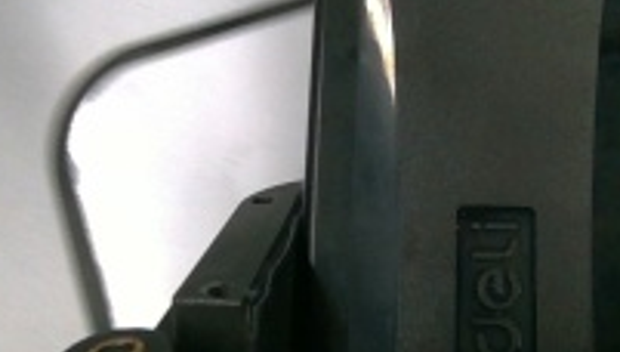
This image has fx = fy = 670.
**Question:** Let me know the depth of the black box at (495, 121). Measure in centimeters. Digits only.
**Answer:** 7.7

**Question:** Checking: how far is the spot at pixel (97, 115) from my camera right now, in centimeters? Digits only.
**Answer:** 12.1

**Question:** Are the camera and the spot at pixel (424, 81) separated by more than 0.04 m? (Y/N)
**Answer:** Y

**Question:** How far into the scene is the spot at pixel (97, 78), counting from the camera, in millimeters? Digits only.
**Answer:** 123

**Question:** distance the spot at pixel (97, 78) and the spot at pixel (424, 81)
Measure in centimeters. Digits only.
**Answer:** 6.7

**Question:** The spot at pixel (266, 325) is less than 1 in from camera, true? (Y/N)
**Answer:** N

